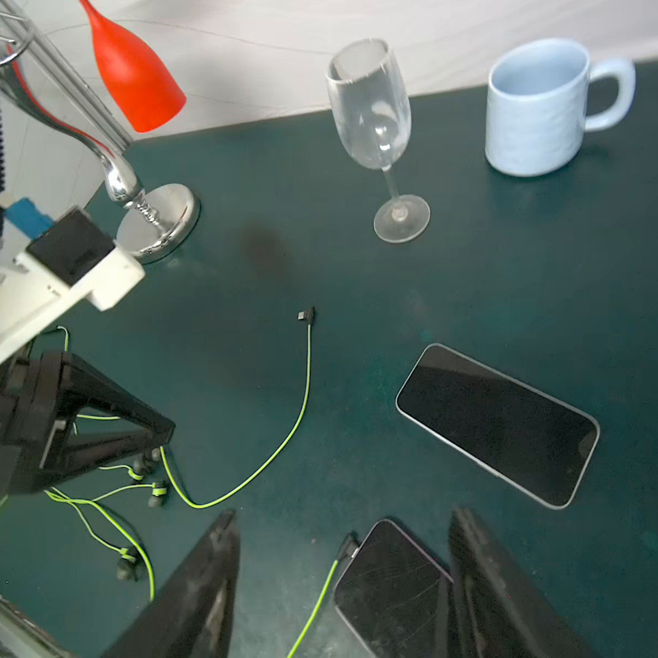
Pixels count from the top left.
**How wide must the gripper open to fit around the white-rimmed phone at (526,435)?**
around 72mm

**From the camera, how far is the white-rimmed phone at (526,435)?**
around 290mm

